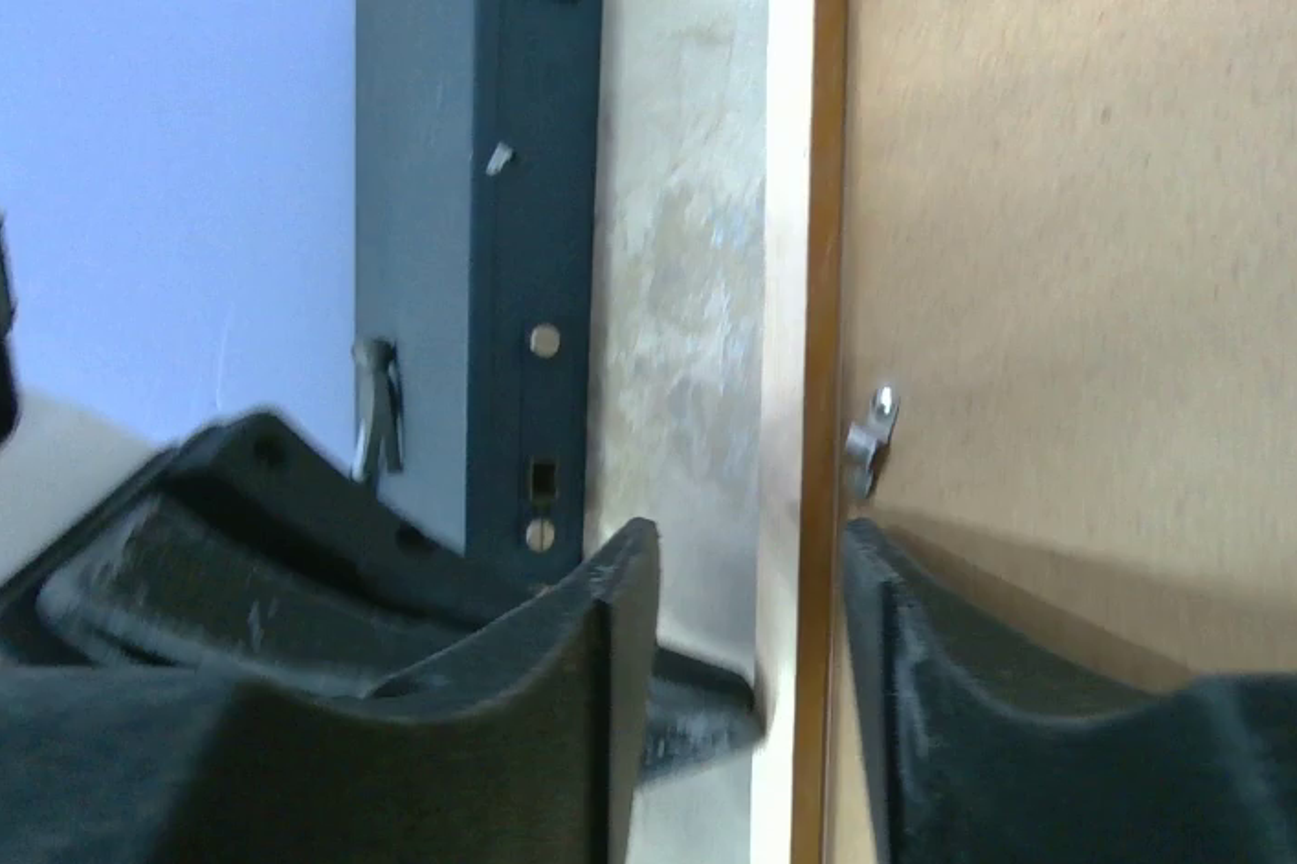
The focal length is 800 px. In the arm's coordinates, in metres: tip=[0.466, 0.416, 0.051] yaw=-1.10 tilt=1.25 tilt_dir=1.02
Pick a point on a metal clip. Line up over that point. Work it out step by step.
Metal clip: at (866, 435)
Spot straight below the gripper: (827, 532)
Gap right in the image ≈ 0.010 m
Gap up in the image ≈ 0.018 m
Image right, in the arm's axes = (cos(yaw), sin(yaw)) = (cos(-1.10), sin(-1.10)) = (0.454, -0.891)
Image up, in the arm's axes = (-sin(yaw), cos(yaw)) = (0.891, 0.454)
Move = gap right · image right + gap up · image up = 0.010 · (0.454, -0.891) + 0.018 · (0.891, 0.454) = (0.021, -0.001) m
New position = tip + move = (0.466, 0.416) + (0.021, -0.001) = (0.487, 0.415) m
Length of the move = √(0.021² + (-0.001)²) = 0.021 m
Already lined up (within 0.02 m)? 0.021 ≥ 0.02, so no
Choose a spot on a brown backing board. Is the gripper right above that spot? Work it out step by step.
Brown backing board: at (1184, 228)
Spot straight below the gripper: (827, 532)
Gap right in the image ≈ 0.072 m
Gap up in the image ≈ 0.042 m
Image right, in the arm's axes = (cos(yaw), sin(yaw)) = (cos(-1.10), sin(-1.10)) = (0.454, -0.891)
Image up, in the arm's axes = (-sin(yaw), cos(yaw)) = (0.891, 0.454)
Move = gap right · image right + gap up · image up = 0.072 · (0.454, -0.891) + 0.042 · (0.891, 0.454) = (0.070, -0.045) m
New position = tip + move = (0.466, 0.416) + (0.070, -0.045) = (0.536, 0.371) m
Length of the move = √(0.070² + (-0.045)²) = 0.083 m
Lined up (within 0.02 m)? 0.083 ≥ 0.02, so no
